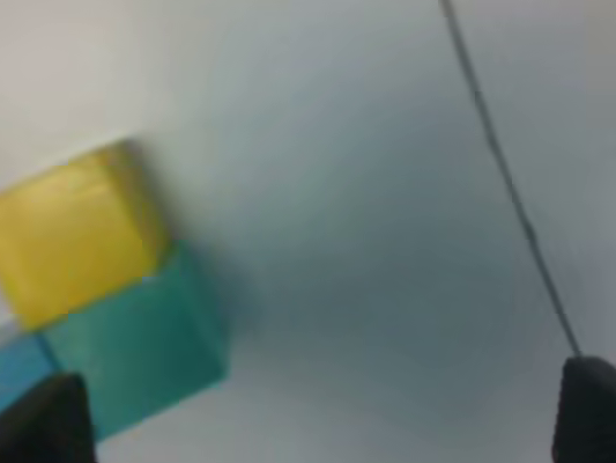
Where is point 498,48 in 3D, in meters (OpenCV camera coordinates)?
(0.064, -0.061, 0.236)

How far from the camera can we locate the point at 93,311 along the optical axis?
19.5cm

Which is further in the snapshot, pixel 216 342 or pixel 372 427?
pixel 372 427

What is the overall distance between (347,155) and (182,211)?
0.06 metres

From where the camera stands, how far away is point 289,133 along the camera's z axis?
0.23m

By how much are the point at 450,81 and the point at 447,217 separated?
0.05 m

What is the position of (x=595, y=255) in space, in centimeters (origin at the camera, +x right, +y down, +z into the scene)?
(10.3, 0.8, 25.4)

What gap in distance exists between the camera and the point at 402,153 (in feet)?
0.78

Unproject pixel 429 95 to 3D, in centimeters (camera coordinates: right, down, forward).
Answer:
(4.1, -4.6, 23.6)

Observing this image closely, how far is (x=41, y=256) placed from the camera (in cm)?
19.1

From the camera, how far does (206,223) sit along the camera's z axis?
233mm

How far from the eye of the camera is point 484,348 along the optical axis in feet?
0.83

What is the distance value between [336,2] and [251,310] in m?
0.11

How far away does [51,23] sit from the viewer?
0.22 meters

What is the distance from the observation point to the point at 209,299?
231 mm

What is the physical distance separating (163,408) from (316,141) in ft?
0.32

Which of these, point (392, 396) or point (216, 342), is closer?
point (216, 342)

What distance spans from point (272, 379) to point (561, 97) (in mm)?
139

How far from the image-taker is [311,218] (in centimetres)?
23.7

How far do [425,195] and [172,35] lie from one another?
0.10 metres
